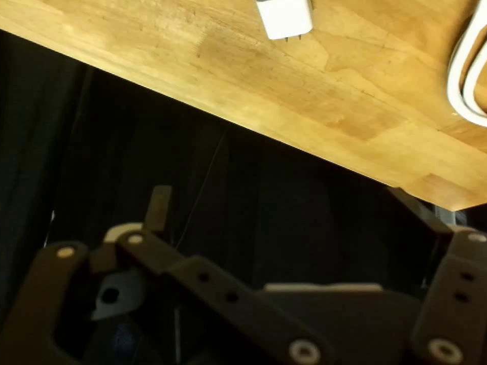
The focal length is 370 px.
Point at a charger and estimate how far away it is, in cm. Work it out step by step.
Position in the image: (279, 24)
Opposite edges: (262, 19), (311, 19)
Size in pixels = 311 - 262 = 49 px
Physical size ≈ 4.3 cm
Depth = focal length * physical size / size in pixels = 370 * 4.3 / 49 = 32.5 cm
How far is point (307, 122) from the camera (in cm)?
51.2
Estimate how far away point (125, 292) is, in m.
0.115
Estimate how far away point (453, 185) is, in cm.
60.5
